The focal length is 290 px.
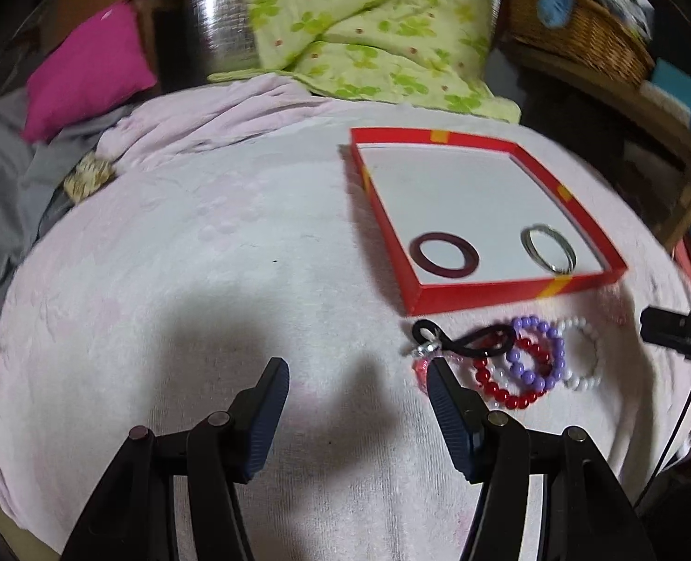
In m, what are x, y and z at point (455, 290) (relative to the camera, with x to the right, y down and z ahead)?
(0.069, 0.006, 0.170)

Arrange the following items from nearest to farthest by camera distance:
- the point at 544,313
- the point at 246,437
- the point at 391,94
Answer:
the point at 246,437 < the point at 544,313 < the point at 391,94

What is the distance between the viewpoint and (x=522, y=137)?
500 mm

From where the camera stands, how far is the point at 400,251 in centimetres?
18.9

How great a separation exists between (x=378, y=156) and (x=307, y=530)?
0.367 meters

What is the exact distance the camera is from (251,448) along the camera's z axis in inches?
2.65

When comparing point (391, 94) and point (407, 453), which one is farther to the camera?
point (391, 94)

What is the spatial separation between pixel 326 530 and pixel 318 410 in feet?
0.237

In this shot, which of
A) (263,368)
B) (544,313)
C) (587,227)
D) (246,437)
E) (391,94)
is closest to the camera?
(246,437)

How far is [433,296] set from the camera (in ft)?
0.562

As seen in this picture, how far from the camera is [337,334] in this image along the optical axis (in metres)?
0.183

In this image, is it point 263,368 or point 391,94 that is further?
point 391,94

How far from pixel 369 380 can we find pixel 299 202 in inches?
7.33

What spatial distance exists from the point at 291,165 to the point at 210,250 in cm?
15.6

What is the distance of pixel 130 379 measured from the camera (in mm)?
153

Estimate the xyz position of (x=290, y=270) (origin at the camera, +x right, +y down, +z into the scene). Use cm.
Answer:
(-4.2, -0.8, 21.9)

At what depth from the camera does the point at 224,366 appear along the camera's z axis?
6.51 inches

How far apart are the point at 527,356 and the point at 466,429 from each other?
0.451 ft

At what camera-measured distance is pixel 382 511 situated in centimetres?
11.5

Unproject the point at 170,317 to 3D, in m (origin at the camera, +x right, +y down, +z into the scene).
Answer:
(-0.133, 0.027, 0.187)

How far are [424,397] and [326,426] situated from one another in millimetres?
60

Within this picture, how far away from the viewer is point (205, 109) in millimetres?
407

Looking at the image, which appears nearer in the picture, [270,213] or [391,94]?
[270,213]
